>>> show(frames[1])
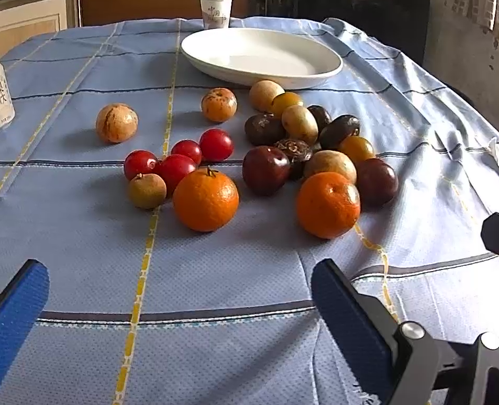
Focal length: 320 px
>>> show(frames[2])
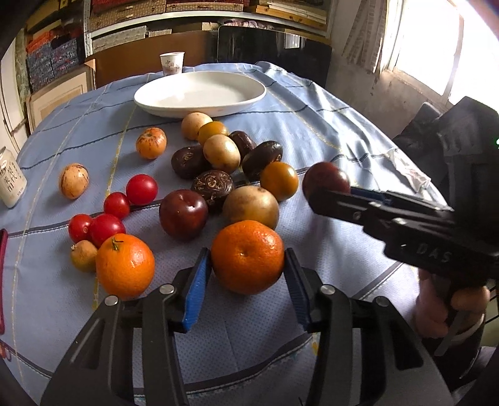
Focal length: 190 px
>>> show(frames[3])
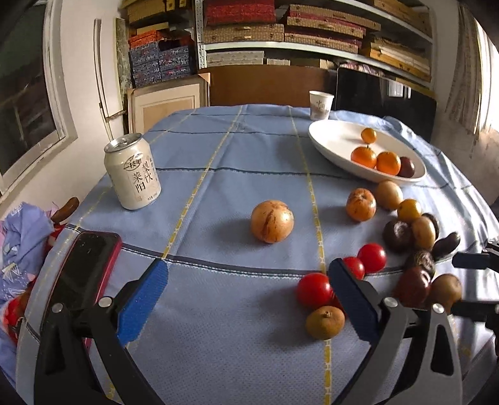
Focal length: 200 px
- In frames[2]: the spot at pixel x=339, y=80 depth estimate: 128.7 cm.
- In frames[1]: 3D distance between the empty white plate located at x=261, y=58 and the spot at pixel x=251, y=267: 43.2 cm.
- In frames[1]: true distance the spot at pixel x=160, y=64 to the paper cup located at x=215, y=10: 23.5 cm.
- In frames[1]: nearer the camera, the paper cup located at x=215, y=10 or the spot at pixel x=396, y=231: The spot at pixel x=396, y=231.
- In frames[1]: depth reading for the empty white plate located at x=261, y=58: 52.4 cm.
